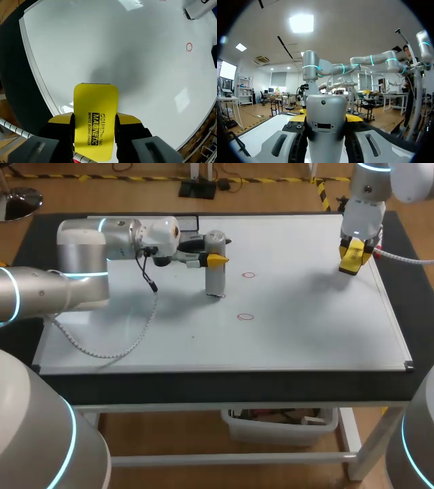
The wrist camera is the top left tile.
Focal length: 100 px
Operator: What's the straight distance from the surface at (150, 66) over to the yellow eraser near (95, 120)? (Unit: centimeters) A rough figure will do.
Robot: 15 centimeters
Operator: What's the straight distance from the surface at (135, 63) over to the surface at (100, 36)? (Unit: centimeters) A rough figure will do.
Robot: 8 centimeters
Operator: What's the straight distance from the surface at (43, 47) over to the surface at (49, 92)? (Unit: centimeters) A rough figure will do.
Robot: 9 centimeters
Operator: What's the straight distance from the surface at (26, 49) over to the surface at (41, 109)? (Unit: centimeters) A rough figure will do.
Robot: 14 centimeters
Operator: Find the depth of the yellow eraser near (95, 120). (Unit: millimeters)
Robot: 99 millimeters
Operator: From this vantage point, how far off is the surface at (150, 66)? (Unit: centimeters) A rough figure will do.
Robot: 19 centimeters
